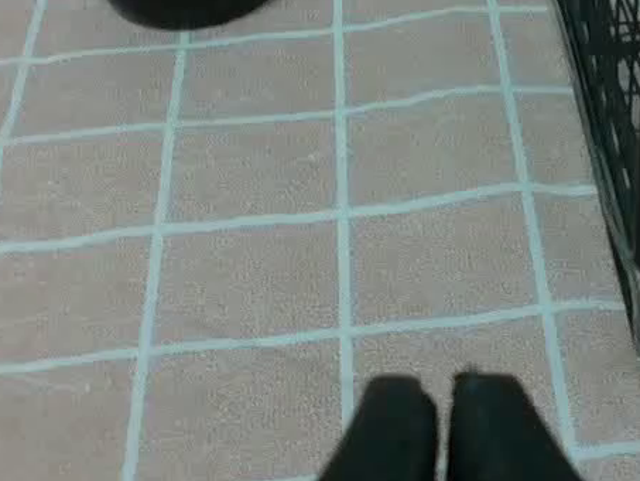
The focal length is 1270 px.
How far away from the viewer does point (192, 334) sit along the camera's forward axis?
32.0 cm

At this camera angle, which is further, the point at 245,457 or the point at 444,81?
the point at 444,81

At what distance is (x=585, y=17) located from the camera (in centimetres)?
31.5

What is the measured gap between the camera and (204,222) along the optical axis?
345 mm

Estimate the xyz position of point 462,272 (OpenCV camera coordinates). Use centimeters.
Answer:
(3.6, 0.8, 32.1)

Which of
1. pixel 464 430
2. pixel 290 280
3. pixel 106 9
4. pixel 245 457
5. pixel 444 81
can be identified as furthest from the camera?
pixel 106 9

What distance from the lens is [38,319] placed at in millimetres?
330

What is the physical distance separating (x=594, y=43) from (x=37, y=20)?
19.7 centimetres

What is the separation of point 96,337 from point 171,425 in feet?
0.115

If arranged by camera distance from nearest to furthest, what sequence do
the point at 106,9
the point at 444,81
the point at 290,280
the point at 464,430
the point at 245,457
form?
the point at 464,430, the point at 245,457, the point at 290,280, the point at 444,81, the point at 106,9

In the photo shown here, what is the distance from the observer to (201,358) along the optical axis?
1.029 ft

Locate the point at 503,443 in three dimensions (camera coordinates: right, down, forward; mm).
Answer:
(14, 16, 100)

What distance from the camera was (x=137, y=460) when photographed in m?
0.296

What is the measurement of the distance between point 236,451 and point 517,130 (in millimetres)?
123

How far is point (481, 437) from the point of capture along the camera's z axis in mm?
101

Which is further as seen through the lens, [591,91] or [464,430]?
[591,91]

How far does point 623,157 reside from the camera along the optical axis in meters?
0.276

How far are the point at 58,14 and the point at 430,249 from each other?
16.3cm

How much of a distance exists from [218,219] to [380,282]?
5.1cm

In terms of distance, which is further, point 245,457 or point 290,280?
point 290,280

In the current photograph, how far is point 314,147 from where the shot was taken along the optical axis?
35.9cm

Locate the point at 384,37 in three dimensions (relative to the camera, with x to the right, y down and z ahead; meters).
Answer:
(0.020, -0.062, 0.388)

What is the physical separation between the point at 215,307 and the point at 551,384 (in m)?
0.087
